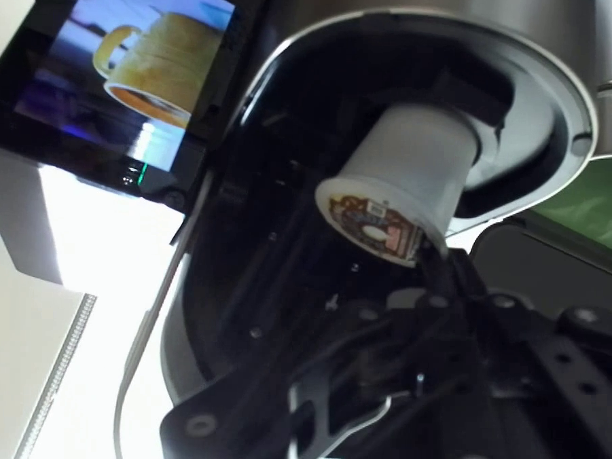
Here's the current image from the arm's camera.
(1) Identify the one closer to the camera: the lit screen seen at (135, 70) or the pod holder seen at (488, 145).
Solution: pod holder
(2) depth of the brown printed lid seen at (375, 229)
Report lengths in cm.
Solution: 17.2
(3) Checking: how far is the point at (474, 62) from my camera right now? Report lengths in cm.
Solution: 14.5
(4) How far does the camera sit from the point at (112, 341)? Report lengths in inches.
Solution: 30.3
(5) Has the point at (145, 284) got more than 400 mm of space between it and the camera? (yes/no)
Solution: no
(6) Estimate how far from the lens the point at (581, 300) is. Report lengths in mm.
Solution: 372
